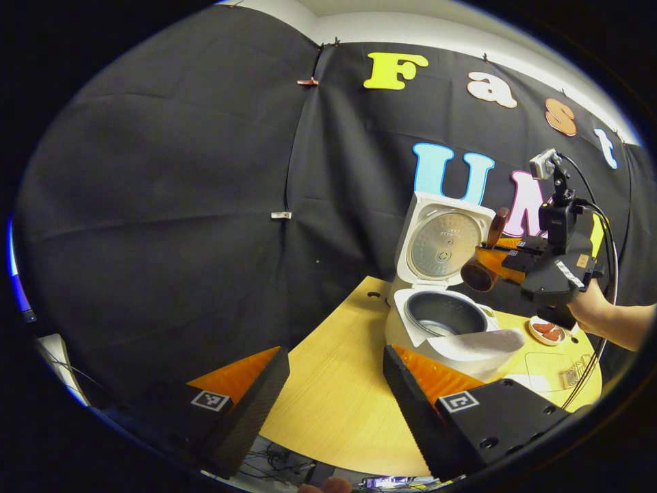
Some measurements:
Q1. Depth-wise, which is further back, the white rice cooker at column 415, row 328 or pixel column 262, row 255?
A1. The farther one is pixel column 262, row 255.

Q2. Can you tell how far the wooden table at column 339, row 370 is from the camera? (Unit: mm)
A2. About 405mm.

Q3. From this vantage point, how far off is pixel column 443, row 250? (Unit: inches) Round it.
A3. 19in.

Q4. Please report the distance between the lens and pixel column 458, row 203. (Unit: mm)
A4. It's 403mm away.

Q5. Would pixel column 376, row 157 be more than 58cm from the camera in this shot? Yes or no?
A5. Yes

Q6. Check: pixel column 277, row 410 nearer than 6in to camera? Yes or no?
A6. No

